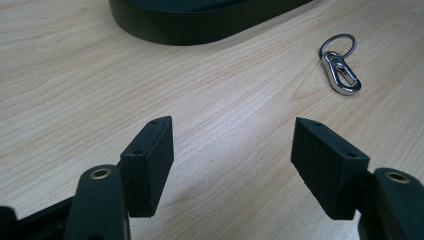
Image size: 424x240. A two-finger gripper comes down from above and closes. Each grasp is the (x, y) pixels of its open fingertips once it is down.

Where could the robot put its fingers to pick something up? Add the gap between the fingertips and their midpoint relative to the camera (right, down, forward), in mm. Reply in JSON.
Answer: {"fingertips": [[311, 61], [362, 66]], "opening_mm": 46, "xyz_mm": [111, -50, 191]}

